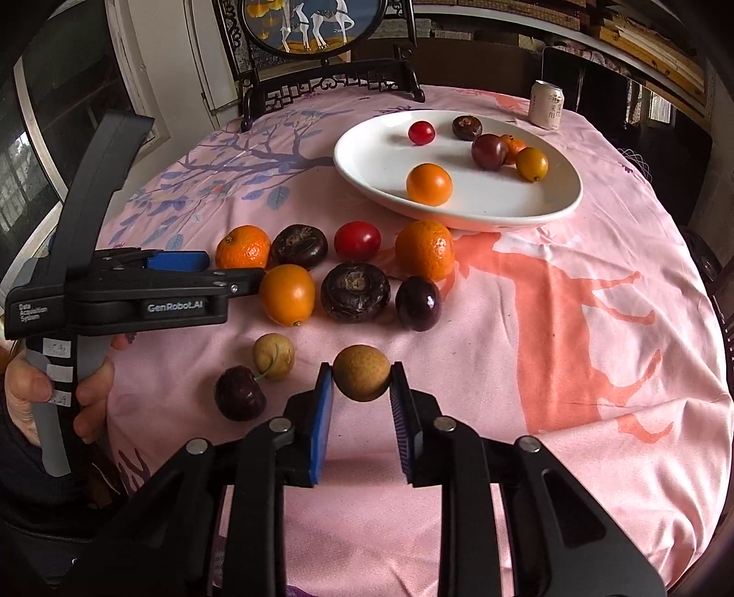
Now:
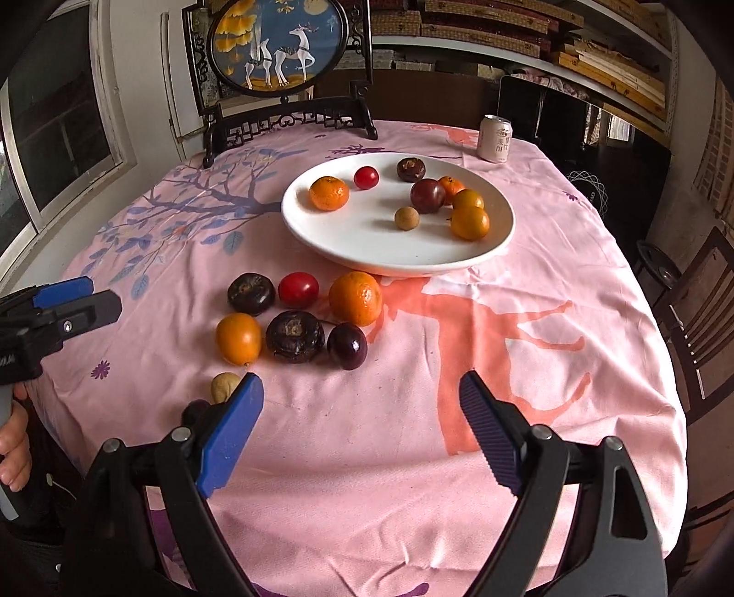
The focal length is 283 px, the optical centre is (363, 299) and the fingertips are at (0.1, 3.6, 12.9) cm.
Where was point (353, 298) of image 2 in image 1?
[427, 247]
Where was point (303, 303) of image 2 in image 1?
[364, 256]
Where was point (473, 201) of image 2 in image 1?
[538, 159]
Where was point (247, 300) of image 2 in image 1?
[297, 253]
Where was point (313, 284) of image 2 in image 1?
[374, 234]
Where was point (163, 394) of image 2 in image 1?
[194, 360]
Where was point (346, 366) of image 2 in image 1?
[417, 326]
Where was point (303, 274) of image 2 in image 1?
[363, 224]
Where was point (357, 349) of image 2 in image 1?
[432, 306]
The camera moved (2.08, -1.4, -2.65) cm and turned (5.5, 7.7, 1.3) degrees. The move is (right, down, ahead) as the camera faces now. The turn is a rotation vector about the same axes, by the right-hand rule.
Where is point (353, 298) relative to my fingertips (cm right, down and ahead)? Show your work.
In image 1: (427, 247)
Lens distortion: small
With the camera's turn undone = (427, 247) rotated by (-5.5, -7.7, -1.3) degrees = (387, 275)
Disparity in x = 387 − 353 = 34 px
Pixels from centre = 387 − 363 = 24 px
Depth = (focal length × move right − pixels from centre × move ahead) ÷ disparity = (283 × 2.08 − 24 × (-2.65)) ÷ 34 = (588.64 − (-63.6)) ÷ 34 = 652.24 ÷ 34 = 19.2 cm
Right of the camera = (x − centre x) × depth ÷ focal length = (353 − 363) × 19.2 ÷ 283 = -0.7 cm
Down from the camera = (y − centre y) × depth ÷ focal length = (298 − 299) × 19.2 ÷ 283 = -0.1 cm
Offset = (right, down, depth) − fingertips = (-0.7, -0.1, 19.2) − (0.1, 3.6, 12.9) = (-0.8, -3.7, 6.3) cm
Would closing now pinch that exact spot? no
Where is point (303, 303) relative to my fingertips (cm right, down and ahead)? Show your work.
In image 1: (364, 256)
Lens distortion: small
With the camera's turn undone = (364, 256) rotated by (-5.5, -7.7, -1.3) degrees = (325, 284)
Disparity in x = 325 − 303 = 22 px
Pixels from centre = 325 − 363 = -38 px
Depth = (focal length × move right − pixels from centre × move ahead) ÷ disparity = (283 × 2.08 − (-38) × (-2.65)) ÷ 22 = (588.64 − 100.7) ÷ 22 = 487.94 ÷ 22 = 22.2 cm
Right of the camera = (x − centre x) × depth ÷ focal length = (303 − 363) × 22.2 ÷ 283 = -4.7 cm
Down from the camera = (y − centre y) × depth ÷ focal length = (303 − 299) × 22.2 ÷ 283 = 0.3 cm
Offset = (right, down, depth) − fingertips = (-4.7, 0.3, 22.2) − (0.1, 3.6, 12.9) = (-4.8, -3.3, 9.3) cm
Would closing now pinch that exact spot? no
